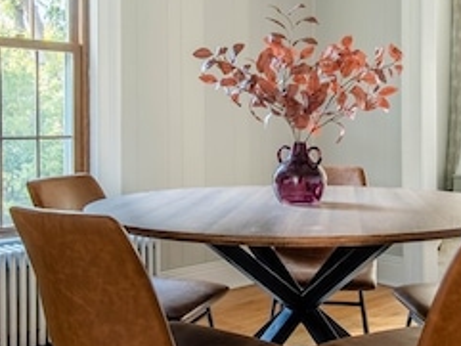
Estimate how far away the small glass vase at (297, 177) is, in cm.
223.9
